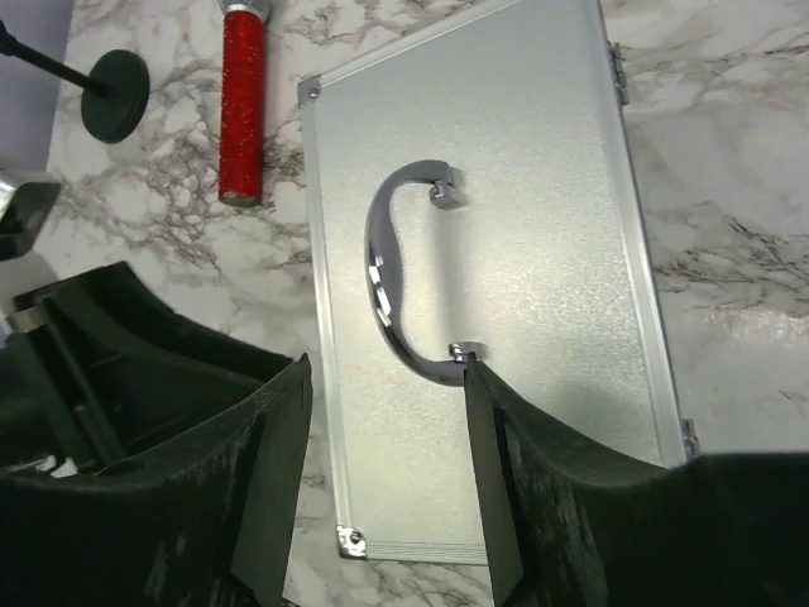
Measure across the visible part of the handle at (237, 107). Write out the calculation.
Actual size ≈ 3.9 cm
Endpoints: (221, 107), (263, 109)
Size in pixels = √((263 − 221)² + (109 − 107)²) = 42 px
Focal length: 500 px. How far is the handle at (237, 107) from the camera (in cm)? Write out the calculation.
Depth = focal length × actual size / size in pixels = 500 × 3.9 / 42 = 46.4 cm
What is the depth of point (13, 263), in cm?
23.1
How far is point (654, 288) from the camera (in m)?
0.188
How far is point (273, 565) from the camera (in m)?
0.106
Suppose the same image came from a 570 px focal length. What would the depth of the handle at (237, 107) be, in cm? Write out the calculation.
Depth = focal length × actual size / size in pixels = 570 × 3.9 / 42 = 52.9 cm
